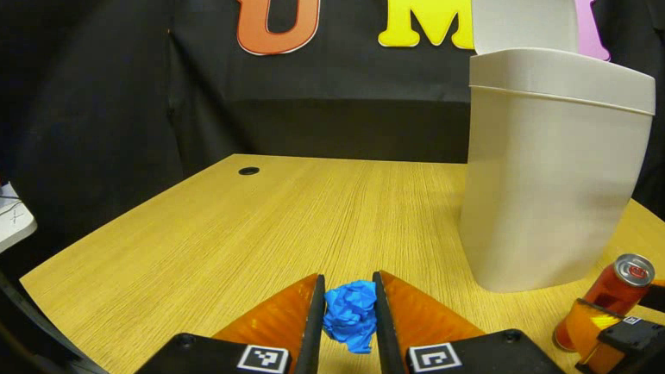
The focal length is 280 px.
As seen in the photo, which lies farther from the camera: the surface at column 504, row 193 or the wooden table @ column 216, row 243? The wooden table @ column 216, row 243.
I need to know: is the surface at column 362, row 190 nearer the camera than the surface at column 539, row 28 is? Reply YES or NO. NO.
Checking: how far is the surface at column 149, row 191 from my camera right now? 81.5 cm.
